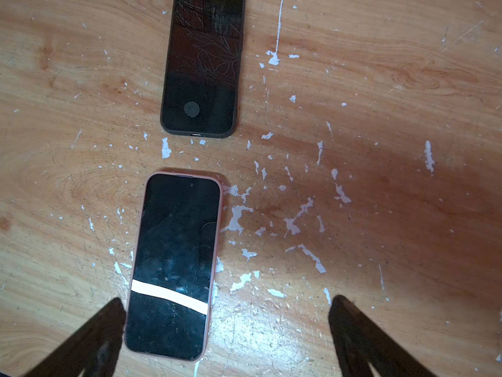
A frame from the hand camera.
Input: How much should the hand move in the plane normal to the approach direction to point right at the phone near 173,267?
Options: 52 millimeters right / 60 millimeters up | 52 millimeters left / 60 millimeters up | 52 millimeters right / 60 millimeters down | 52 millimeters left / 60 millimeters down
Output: 52 millimeters left / 60 millimeters down
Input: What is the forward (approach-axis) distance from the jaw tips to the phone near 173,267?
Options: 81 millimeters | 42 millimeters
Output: 81 millimeters
